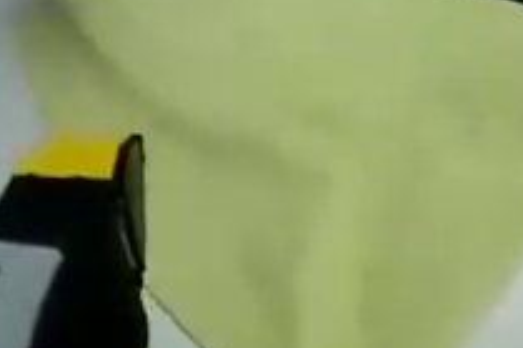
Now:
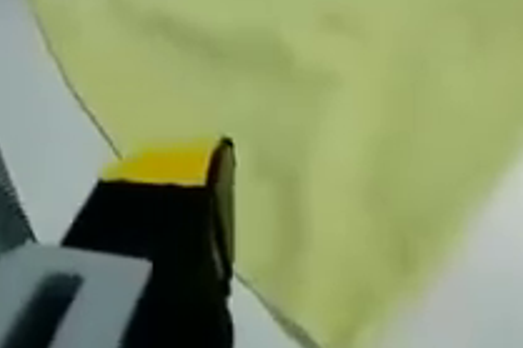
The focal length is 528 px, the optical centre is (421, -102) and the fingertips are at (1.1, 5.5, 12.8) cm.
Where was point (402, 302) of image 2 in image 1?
out of view
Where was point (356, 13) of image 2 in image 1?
[356, 113]
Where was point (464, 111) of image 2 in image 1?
[463, 219]
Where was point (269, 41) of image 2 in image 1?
[265, 138]
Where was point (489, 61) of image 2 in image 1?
[490, 166]
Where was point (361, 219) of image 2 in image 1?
[353, 329]
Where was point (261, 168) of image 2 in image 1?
[252, 270]
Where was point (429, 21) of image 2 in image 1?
[430, 124]
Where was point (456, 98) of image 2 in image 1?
[455, 206]
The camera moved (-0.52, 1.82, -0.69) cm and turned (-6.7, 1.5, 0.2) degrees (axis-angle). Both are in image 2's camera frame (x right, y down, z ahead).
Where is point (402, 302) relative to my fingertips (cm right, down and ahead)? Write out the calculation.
Same point in image 1: out of view, so can't triangulate
Depth by eye ≈ 12.9 cm
Right of the camera ≈ -0.6 cm
Down from the camera ≈ 12.6 cm
From the fingertips = (right, down, depth) - fingertips = (-0.6, 12.6, 12.9) - (1.1, 5.5, 12.8) = (-1.7, 7.1, 0.1) cm
Is that point where the fingertips would close? no
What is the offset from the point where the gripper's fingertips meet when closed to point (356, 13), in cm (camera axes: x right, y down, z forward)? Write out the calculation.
Same point in image 1: (356, 113)
Lens distortion: too large to triangulate
Depth by eye ≈ 24.0 cm
Right of the camera ≈ -3.0 cm
Down from the camera ≈ 5.4 cm
From the fingertips = (right, down, depth) - fingertips = (-3.0, 5.4, 24.0) - (1.1, 5.5, 12.8) = (-4.1, -0.1, 11.2) cm
Is that point where the fingertips would close? no
